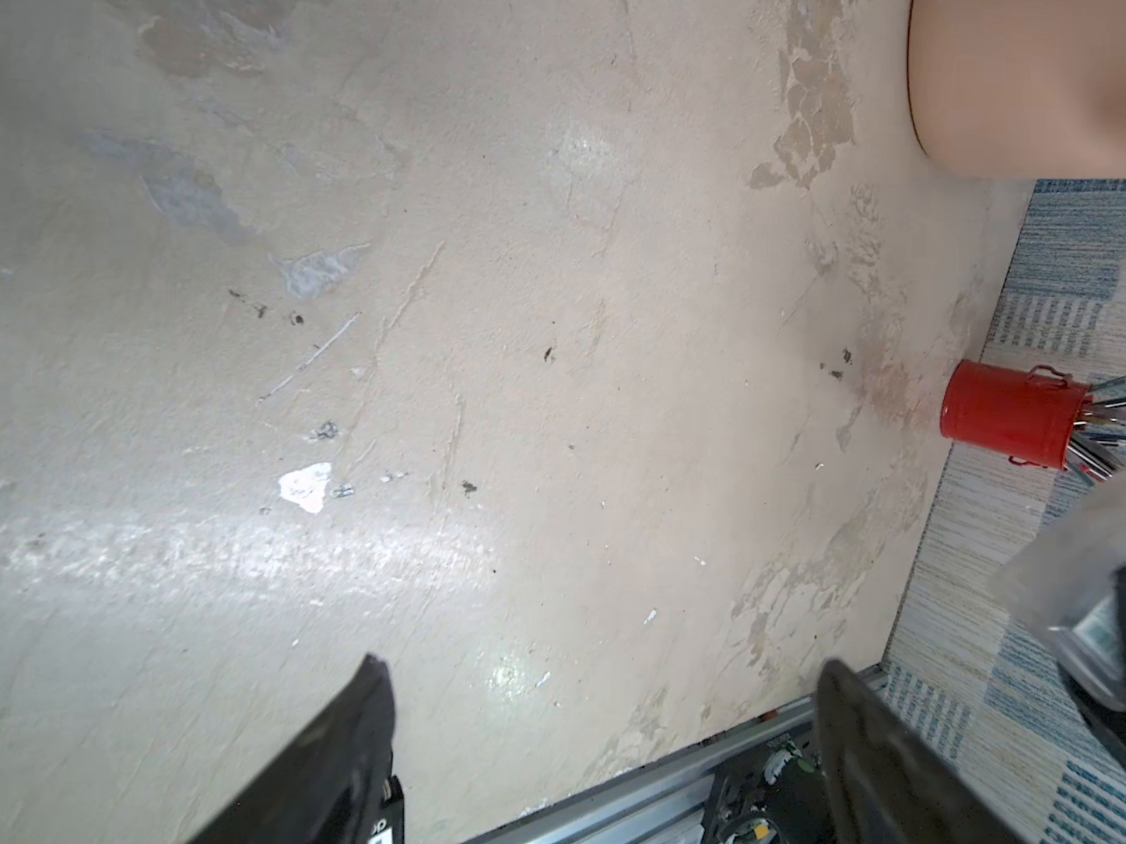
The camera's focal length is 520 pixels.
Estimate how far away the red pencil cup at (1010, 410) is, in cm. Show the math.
Physical size ≈ 8.5 cm
Opposite edges: (999, 451), (1022, 371)
Apparent size = √((1022 - 999)² + (451 - 371)²) = 83 px
Distance from the camera = focal length × physical size / apparent size = 520 × 8.5 / 83 = 53.3 cm
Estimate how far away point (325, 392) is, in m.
0.182
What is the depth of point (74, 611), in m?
0.152
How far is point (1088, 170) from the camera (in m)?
0.359
